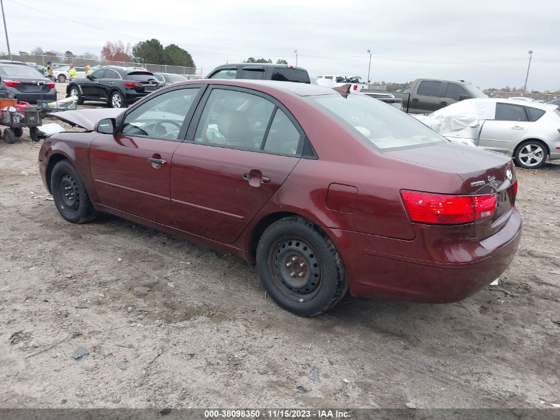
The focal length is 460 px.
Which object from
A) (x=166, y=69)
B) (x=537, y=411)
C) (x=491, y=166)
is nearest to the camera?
(x=537, y=411)

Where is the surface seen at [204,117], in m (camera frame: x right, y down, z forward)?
(-0.63, -0.78, 3.84)

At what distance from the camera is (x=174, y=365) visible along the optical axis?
9.15ft

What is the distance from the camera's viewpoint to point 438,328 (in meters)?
3.34

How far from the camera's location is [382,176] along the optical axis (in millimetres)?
2802

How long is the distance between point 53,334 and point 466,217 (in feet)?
8.97

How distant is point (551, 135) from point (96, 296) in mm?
10034

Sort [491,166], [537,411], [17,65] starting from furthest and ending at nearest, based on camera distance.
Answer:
[17,65]
[491,166]
[537,411]

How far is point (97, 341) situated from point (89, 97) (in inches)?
648

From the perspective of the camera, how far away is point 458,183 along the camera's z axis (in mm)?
2659

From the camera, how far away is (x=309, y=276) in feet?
10.5

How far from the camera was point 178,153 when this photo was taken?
3.83 m

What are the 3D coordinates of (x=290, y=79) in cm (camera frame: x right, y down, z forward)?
(25, -295, 1043)

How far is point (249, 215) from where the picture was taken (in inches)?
135

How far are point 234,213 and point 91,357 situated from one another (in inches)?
54.4

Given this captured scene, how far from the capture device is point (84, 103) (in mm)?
18928

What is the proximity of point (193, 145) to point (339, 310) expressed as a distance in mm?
1769

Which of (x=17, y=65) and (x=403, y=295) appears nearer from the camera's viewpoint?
(x=403, y=295)

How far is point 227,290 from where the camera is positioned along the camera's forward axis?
377 cm

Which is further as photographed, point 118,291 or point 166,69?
point 166,69

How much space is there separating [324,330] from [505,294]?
172 centimetres

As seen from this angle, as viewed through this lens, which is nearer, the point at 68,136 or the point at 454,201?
the point at 454,201

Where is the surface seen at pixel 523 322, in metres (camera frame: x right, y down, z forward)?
(1.81, 0.84, 3.43)
